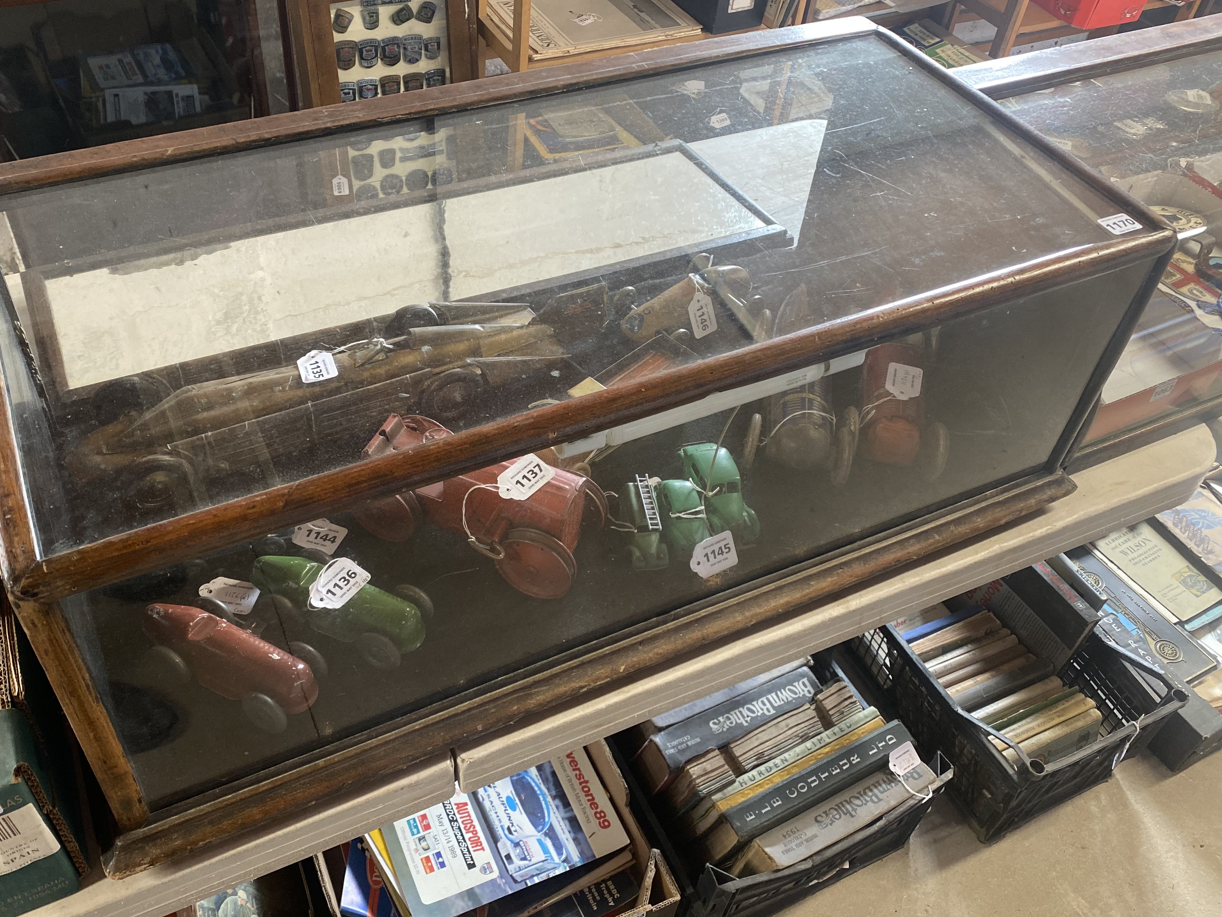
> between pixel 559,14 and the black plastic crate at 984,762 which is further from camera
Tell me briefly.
Pixel 559,14 is deeper.
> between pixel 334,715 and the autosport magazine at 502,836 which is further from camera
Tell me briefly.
The autosport magazine at 502,836 is deeper.
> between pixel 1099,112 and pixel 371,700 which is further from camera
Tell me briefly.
Pixel 1099,112 is deeper.
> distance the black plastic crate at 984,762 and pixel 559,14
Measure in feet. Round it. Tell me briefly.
Around 4 ft.
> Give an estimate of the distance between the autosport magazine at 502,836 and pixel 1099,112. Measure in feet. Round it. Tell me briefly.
Somewhere around 3 ft.
